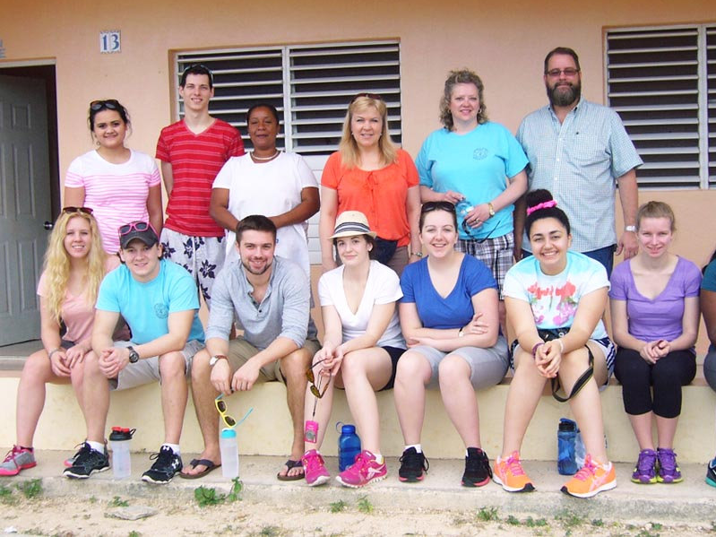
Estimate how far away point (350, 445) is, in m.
3.816
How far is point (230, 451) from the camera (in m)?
3.791
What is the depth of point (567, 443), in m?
3.730
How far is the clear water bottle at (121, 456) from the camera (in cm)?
386.3
